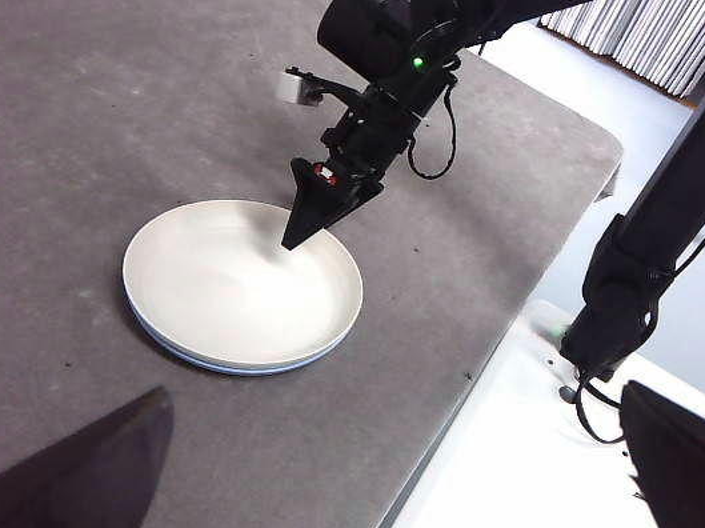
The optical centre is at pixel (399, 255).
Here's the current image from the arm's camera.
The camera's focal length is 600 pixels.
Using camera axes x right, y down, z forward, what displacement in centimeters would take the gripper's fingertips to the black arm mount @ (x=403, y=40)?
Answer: 0.2, -20.5, 37.1
